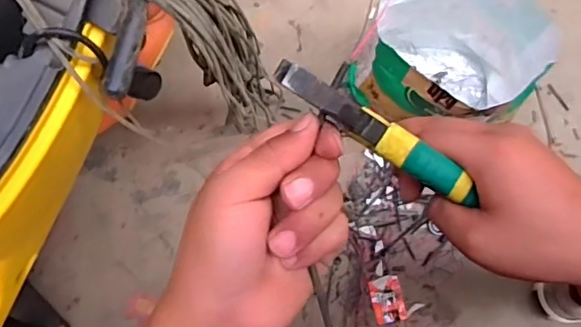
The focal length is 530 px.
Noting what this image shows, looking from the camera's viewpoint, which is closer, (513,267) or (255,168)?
(255,168)

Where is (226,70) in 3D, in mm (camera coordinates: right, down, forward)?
(-61, -89, 508)

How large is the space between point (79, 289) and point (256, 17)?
0.580m

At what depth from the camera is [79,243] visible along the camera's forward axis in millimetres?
917

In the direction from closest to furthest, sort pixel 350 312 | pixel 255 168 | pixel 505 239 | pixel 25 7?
1. pixel 255 168
2. pixel 505 239
3. pixel 25 7
4. pixel 350 312

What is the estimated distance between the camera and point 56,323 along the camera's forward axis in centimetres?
86.0

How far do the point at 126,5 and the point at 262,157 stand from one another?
0.712 ft

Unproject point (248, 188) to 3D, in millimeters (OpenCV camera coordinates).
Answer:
(-20, 12, 256)

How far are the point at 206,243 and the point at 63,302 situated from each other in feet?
2.403

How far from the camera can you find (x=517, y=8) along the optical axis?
2.386 ft

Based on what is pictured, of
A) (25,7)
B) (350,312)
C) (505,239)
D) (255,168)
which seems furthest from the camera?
(350,312)

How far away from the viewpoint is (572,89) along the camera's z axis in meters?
0.919

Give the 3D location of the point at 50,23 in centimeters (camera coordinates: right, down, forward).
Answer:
(-17.3, -10.1, 38.6)

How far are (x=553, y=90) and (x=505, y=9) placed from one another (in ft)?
0.827

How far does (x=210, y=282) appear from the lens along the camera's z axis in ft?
0.854

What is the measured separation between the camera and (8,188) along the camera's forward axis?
399 millimetres

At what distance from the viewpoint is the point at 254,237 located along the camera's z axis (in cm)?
25.8

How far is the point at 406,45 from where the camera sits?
923 mm

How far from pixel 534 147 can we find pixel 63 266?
826 millimetres

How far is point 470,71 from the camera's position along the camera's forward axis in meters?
0.900

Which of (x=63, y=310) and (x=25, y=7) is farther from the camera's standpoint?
(x=63, y=310)

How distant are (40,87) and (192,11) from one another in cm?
13.2
